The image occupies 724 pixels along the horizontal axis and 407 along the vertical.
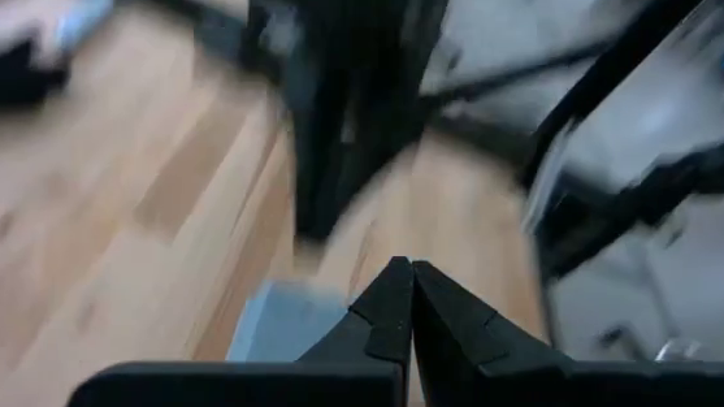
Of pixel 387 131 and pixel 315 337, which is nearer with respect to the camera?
pixel 387 131

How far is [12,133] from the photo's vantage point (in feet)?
1.250

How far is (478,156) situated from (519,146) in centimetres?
6.3

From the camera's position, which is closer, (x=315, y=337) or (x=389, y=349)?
(x=389, y=349)

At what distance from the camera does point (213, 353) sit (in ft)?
1.078

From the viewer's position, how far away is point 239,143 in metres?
0.481

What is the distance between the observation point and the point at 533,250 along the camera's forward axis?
557 millimetres

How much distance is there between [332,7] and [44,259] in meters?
0.307

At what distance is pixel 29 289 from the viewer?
0.308 metres

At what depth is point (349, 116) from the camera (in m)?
0.192

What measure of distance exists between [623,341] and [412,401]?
1.516 metres

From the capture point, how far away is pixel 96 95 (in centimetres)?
44.5

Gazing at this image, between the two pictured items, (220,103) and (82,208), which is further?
(220,103)

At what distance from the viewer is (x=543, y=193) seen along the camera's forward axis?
58.5 centimetres

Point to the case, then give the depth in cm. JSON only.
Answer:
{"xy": [280, 325], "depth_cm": 31.3}

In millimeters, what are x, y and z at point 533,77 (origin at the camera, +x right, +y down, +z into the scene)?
(235, -172, 566)

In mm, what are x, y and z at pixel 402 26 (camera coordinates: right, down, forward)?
(17, -75, 177)

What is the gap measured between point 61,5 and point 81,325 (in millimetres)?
415
